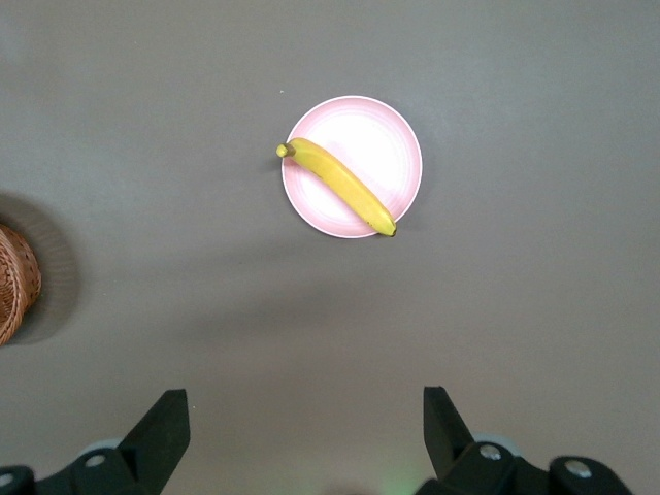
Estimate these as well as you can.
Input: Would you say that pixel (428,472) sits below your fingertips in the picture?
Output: yes
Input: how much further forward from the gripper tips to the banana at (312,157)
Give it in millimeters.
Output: 393 mm
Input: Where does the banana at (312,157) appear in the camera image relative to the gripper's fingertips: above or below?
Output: above
